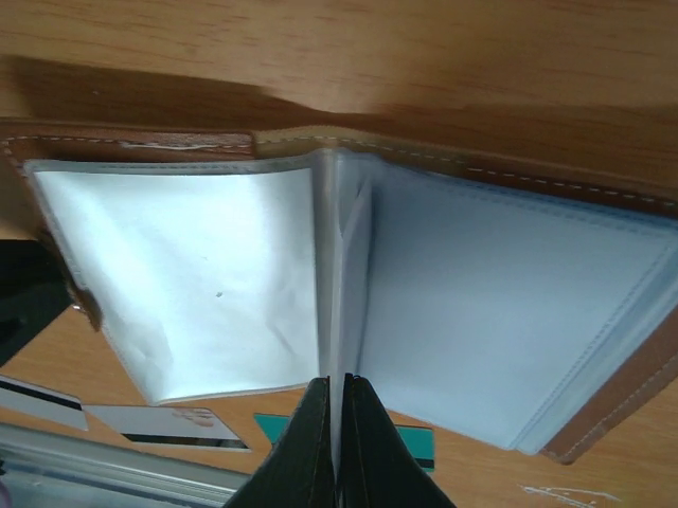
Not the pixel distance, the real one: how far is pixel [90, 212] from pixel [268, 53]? roughly 5.1 cm
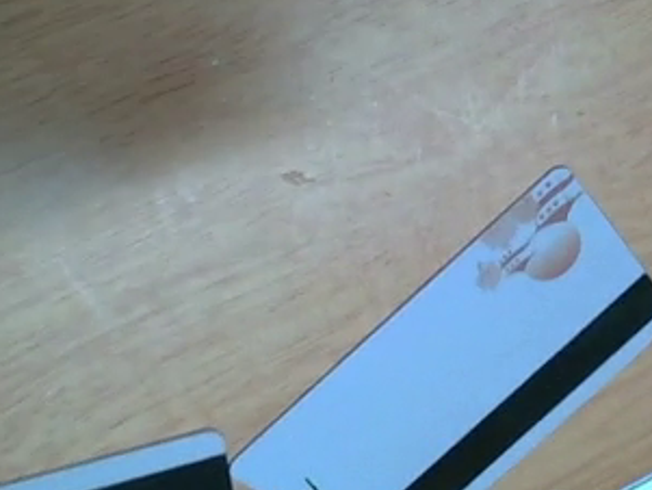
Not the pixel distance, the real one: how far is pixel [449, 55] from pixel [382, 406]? roughly 7.0 cm
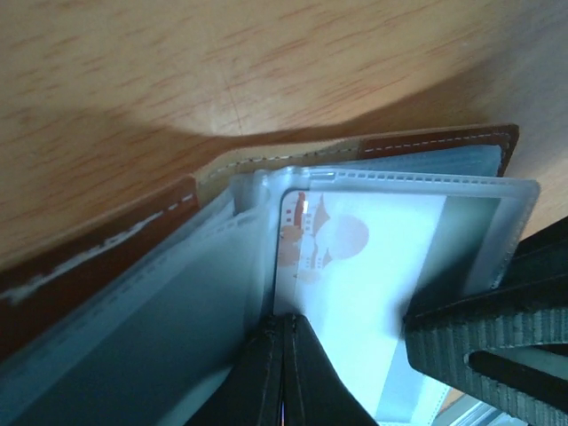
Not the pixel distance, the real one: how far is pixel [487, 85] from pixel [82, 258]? roughly 10.6 cm
